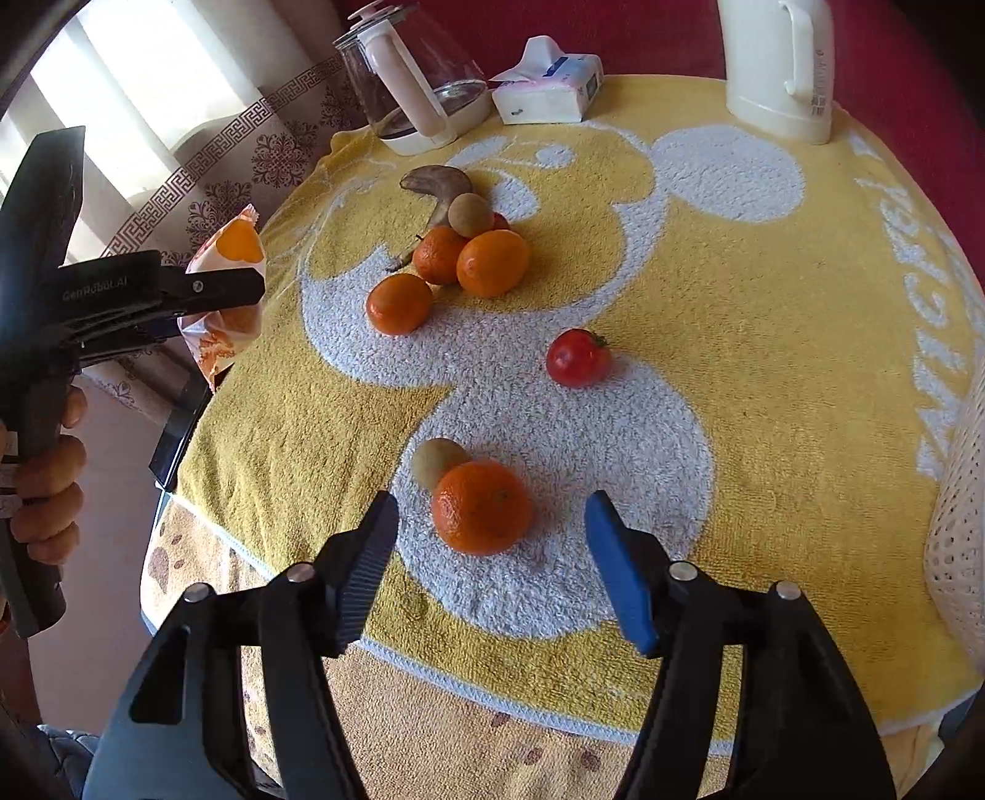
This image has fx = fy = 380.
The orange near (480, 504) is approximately 1.5 inches in width.
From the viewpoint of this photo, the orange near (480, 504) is 5.5 inches away.
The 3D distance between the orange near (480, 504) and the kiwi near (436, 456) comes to 1.6 inches.
